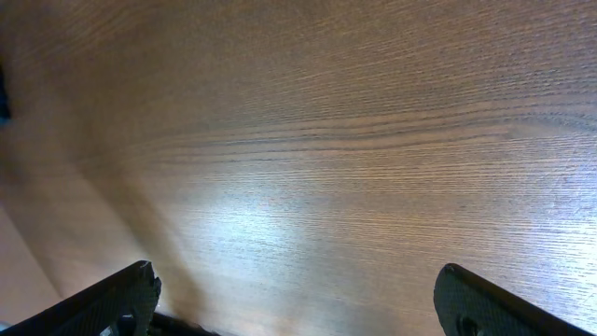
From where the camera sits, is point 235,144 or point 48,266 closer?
point 235,144

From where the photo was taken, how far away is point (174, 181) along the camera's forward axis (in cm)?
40.4

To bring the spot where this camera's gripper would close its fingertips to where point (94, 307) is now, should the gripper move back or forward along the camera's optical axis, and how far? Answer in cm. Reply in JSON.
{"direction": "back", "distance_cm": 2.8}

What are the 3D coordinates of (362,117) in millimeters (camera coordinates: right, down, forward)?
(54, -41, 248)

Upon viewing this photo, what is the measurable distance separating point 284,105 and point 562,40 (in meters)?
0.196

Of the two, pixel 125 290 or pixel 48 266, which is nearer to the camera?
pixel 125 290

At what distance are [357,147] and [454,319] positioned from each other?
186 millimetres

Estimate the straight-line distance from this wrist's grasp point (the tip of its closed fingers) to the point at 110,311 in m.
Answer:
0.050

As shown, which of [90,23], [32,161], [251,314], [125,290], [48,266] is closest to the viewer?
[125,290]

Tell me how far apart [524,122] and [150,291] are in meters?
0.232

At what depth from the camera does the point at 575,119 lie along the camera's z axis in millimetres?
185

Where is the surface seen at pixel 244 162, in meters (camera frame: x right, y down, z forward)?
(-0.055, -0.005, 0.330)

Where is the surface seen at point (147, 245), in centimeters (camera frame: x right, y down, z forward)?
(-25.2, 13.4, 51.3)

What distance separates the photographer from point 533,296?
239 millimetres

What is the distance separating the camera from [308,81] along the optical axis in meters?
0.259

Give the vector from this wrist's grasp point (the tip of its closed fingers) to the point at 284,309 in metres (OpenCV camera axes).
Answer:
(-0.015, 0.154, 0.305)

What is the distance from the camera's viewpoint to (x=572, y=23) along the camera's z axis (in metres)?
0.170

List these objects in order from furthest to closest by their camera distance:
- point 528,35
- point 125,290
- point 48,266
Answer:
point 48,266 > point 528,35 > point 125,290

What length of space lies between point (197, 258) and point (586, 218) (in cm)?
43.7

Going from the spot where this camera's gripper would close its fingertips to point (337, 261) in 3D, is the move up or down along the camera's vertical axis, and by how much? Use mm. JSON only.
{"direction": "down", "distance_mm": 66}

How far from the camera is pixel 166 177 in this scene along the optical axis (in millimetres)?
410

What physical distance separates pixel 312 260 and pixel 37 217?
2.454 feet

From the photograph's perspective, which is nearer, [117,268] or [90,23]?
[90,23]

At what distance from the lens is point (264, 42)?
10.41 inches

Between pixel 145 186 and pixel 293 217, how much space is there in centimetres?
24.9

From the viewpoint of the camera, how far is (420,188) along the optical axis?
0.248 meters

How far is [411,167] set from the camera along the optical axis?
0.803 feet
